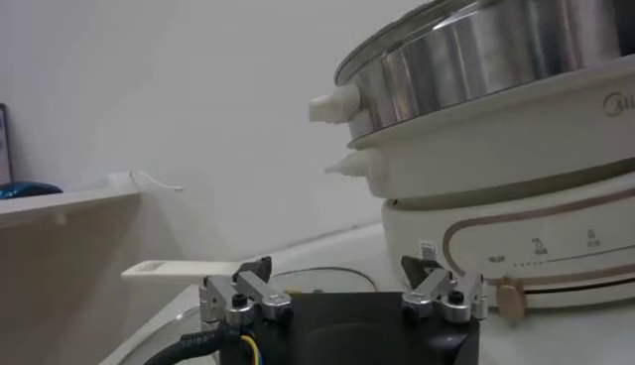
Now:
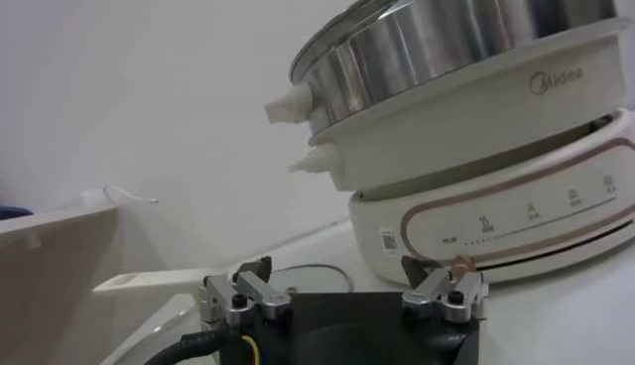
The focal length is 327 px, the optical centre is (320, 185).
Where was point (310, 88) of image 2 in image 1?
[358, 90]
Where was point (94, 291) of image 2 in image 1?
[123, 274]
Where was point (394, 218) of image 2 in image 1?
[436, 231]
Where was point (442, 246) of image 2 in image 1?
[487, 265]
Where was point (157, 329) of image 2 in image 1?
[179, 317]
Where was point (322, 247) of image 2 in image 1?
[344, 250]
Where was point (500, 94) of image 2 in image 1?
[569, 113]
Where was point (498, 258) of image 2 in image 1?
[549, 283]
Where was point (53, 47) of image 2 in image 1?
[93, 30]
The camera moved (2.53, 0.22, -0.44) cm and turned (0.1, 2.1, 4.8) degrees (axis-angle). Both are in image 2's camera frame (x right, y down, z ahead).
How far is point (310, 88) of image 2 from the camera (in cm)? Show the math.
In image 1: (358, 90)
Lens distortion: small
Without the rotation = (358, 90) rotated by (-0.1, -2.1, -4.8) degrees = (338, 89)
Shift in x = 338 - 310 = 28 px
Pixels from centre = 338 - 320 = 18 px
Depth = (focal length · move right - pixels from centre · move ahead) / shift = (327 · 2.53 - 18 · (-0.44)) / 28 = (827.31 - (-7.92)) / 28 = 835.23 / 28 = 29.8 cm
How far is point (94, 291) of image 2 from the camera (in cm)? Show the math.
In image 1: (123, 274)
Lens distortion: small
Without the rotation = (123, 274) rotated by (-0.1, -2.1, -4.8) degrees = (115, 294)
Shift in x = 115 - 94 = 21 px
Pixels from centre = 115 - 320 = -205 px
Depth = (focal length · move right - pixels from centre · move ahead) / shift = (327 · 2.53 - (-205) · (-0.44)) / 21 = (827.31 - 90.2) / 21 = 737.11 / 21 = 35.1 cm
